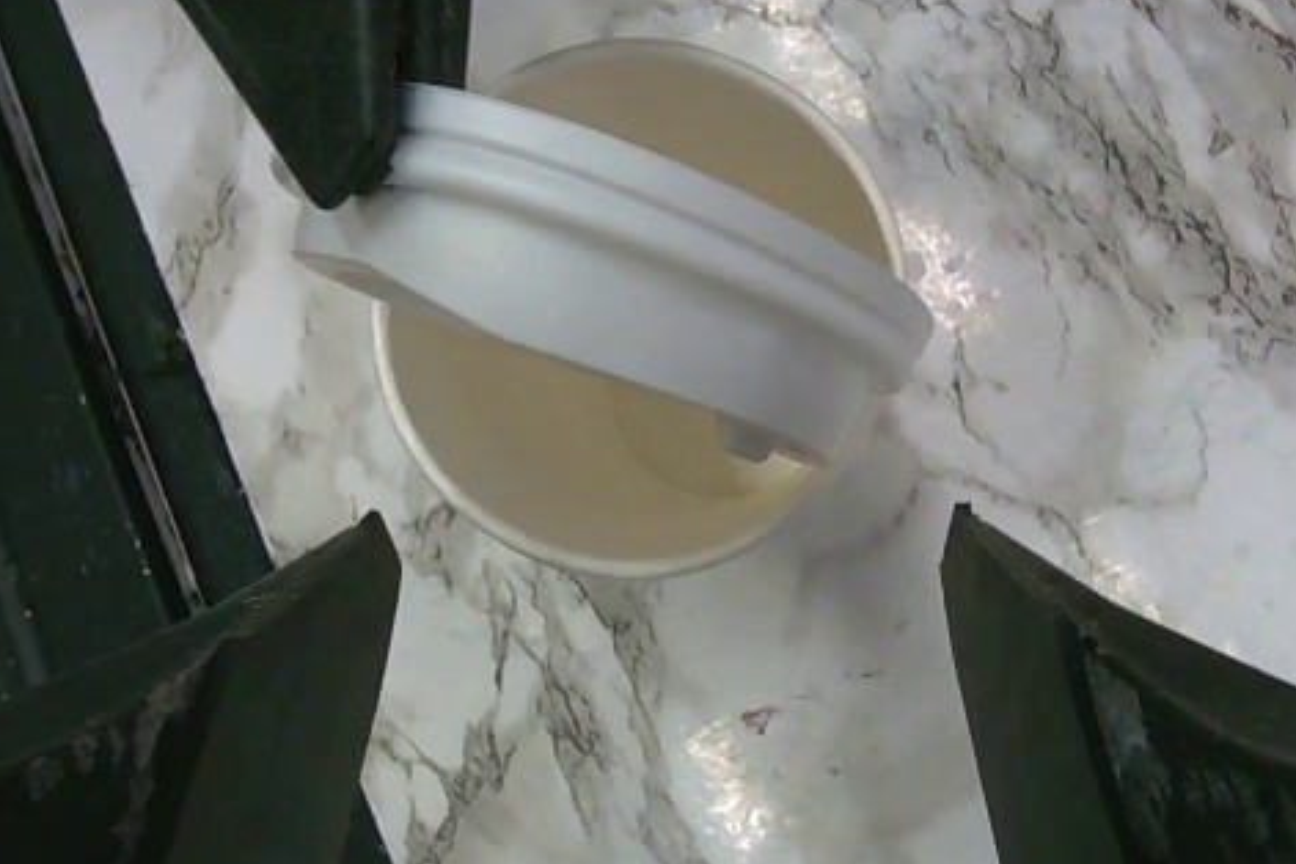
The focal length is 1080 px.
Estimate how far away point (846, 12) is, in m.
0.29
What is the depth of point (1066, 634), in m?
0.10
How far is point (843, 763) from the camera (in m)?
0.27
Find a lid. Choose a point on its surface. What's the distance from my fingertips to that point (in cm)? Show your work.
Where the fingertips would meet: pixel (664, 553), depth: about 14.9 cm
Lid: pixel (521, 224), depth: about 10.8 cm
Ahead = object depth - fingertip depth = 10.8 - 14.9 = -4.1 cm
Right of the fingertips: about -1.3 cm
Down from the fingertips: about -3.8 cm
Straight-line distance = sqrt(ahead^2 + right^2 + down^2) = sqrt((-4.1)^2 + (-1.3)^2 + (-3.8)^2) = 5.7 cm
